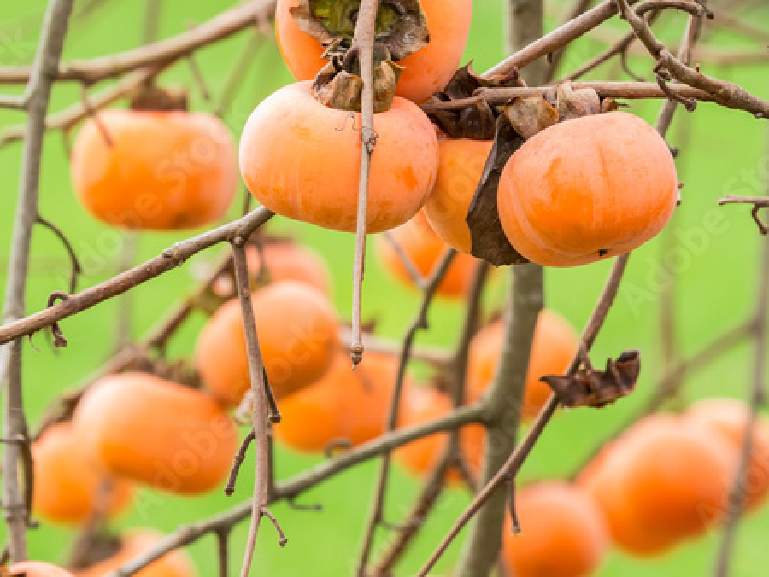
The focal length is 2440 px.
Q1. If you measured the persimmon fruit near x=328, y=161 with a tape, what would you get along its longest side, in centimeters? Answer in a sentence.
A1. It measures roughly 7 cm.

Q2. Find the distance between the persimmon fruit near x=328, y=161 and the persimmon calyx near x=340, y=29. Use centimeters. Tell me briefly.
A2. Roughly 6 cm in a straight line.

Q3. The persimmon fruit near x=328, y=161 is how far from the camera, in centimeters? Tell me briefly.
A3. 83 cm, roughly.

